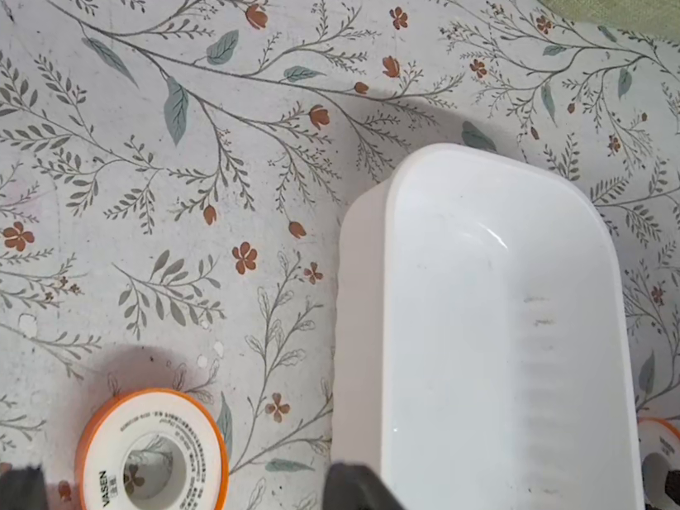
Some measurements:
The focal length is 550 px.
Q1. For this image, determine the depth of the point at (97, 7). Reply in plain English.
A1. Estimated at 285 mm.

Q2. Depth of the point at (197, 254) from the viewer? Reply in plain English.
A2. 302 mm from the camera.

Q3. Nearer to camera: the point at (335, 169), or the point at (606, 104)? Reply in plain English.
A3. It's the point at (335, 169).

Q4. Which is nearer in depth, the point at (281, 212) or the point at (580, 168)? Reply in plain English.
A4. The nearer one is the point at (281, 212).

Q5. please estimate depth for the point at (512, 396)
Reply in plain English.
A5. I'd estimate 396 mm.

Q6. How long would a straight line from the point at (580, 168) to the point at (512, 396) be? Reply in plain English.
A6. Best guess: 180 mm.

